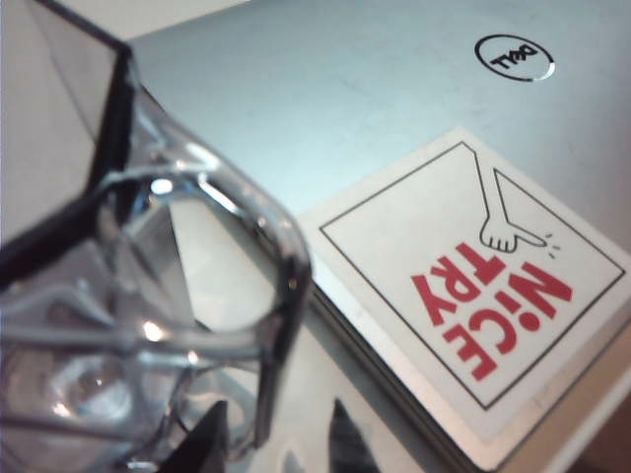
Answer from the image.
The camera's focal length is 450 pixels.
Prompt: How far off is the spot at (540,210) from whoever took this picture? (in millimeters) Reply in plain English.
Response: The depth of the spot at (540,210) is 170 mm.

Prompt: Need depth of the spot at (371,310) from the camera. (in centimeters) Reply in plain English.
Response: The distance from the camera to the spot at (371,310) is 14.0 cm.

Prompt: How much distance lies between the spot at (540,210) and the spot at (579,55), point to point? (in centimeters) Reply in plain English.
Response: The spot at (540,210) and the spot at (579,55) sit about 12.3 cm from each other.

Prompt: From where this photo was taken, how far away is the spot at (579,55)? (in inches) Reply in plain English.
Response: The estimated depth of the spot at (579,55) from the camera is 9.4 in.

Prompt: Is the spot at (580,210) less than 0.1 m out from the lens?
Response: no

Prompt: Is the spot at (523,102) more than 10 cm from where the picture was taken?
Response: yes

